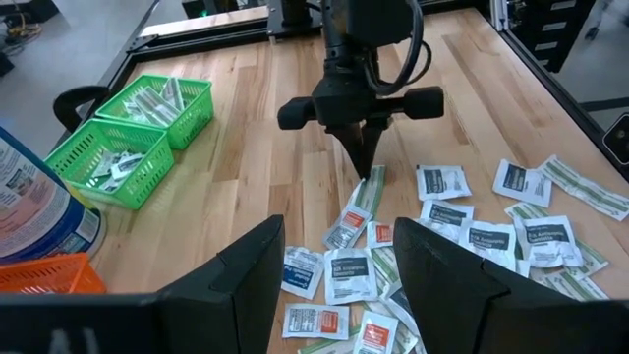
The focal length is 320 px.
1. how much left or right till im lined up with the pale green-and-white strip packet at (607, 202)
[a] right: 11.6 inches
[b] left: 11.6 inches
[a]
2. Would moving the gripper 20 inches in its pointing direction leave it still before the pale green-and-white strip packet at (607, 202)?
[a] No
[b] Yes
[a]
